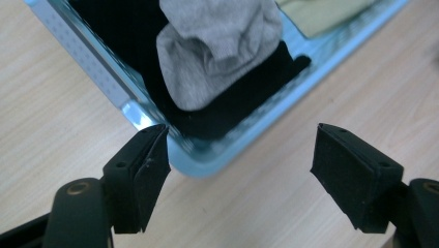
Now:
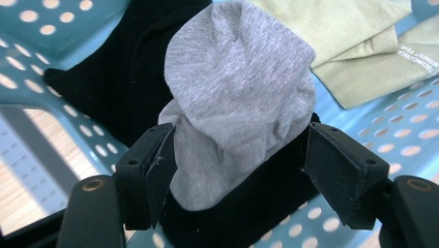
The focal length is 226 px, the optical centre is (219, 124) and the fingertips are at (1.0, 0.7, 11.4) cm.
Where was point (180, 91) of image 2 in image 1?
[172, 14]
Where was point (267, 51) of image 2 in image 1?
out of view
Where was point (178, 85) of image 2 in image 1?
[170, 10]
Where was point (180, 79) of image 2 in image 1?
[172, 5]
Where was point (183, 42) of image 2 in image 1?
out of view
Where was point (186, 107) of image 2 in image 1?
[178, 24]
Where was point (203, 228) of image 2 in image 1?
[194, 118]
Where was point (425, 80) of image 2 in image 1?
[367, 6]
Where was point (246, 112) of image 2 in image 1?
[223, 28]
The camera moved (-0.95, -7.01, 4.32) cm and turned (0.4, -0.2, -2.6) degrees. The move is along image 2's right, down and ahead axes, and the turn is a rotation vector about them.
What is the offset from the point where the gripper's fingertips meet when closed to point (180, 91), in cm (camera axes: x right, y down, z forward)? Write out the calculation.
In image 1: (172, 14)
Lens distortion: small
With the camera's turn undone = (172, 14) rotated by (-0.4, 0.2, 2.6) degrees = (178, 14)
Parallax in y = 14 - 91 = -77 px
Pixels from centre = 14 - 124 = -110 px
Depth = (focal length * move down - pixels from centre * move ahead) / parallax = (226 * (-7.01) - (-110) * 4.32) / (-77) = (-1584.26 - (-475.2)) / (-77) = -1109.06 / (-77) = 14.4 cm
Right of the camera = (x - centre x) * depth / focal length = (180 - 219) * 14.4 / 226 = -2.5 cm
Down from the camera = (y - centre y) * depth / focal length = (91 - 124) * 14.4 / 226 = -2.1 cm
From the fingertips = (right, down, depth) - fingertips = (-2.5, -2.1, 14.4) - (1.0, 0.7, 11.4) = (-3.5, -2.8, 3.0) cm
Would the fingertips close on that exact spot? no
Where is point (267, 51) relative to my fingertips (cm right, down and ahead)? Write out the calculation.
In image 1: out of view, so can't triangulate
Estimated depth ≈ 13.5 cm
Right of the camera = (x - centre x) * depth / focal length = (267 - 219) * 13.5 / 226 = 2.9 cm
Down from the camera = (y - centre y) * depth / focal length = (51 - 124) * 13.5 / 226 = -4.4 cm
From the fingertips = (right, down, depth) - fingertips = (2.9, -4.4, 13.5) - (1.0, 0.7, 11.4) = (1.9, -5.1, 2.1) cm
Would the fingertips close on that exact spot? no
